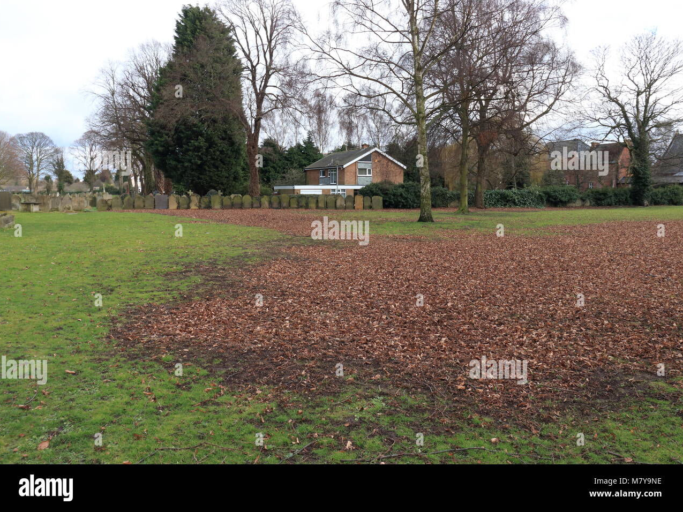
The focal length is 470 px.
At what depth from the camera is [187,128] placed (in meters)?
42.4

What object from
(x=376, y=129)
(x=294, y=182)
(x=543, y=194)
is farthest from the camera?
(x=294, y=182)

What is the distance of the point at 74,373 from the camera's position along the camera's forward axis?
6205 mm

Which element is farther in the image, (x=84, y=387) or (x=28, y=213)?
(x=28, y=213)

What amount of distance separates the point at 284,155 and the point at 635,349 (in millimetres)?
65007

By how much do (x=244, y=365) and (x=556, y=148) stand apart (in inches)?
2526

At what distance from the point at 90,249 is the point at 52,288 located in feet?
16.2

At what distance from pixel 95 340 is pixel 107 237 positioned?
37.3 ft

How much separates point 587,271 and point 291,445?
10.5 metres

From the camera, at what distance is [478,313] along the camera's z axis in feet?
29.6

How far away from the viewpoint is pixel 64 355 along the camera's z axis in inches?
266

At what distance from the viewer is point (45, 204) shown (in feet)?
98.6

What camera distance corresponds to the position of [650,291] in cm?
1014

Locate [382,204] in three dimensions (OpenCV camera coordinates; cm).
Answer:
(375, -465, 4310)

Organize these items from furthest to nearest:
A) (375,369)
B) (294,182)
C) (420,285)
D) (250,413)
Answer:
(294,182), (420,285), (375,369), (250,413)

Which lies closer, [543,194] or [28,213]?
[28,213]

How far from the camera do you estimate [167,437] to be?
4710 mm

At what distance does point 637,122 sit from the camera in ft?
173

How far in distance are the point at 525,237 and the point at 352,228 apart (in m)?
8.31

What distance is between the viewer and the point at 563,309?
909 centimetres

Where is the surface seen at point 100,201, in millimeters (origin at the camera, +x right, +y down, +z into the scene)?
(-17493, -3953, 34450)

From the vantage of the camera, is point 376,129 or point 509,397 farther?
point 376,129
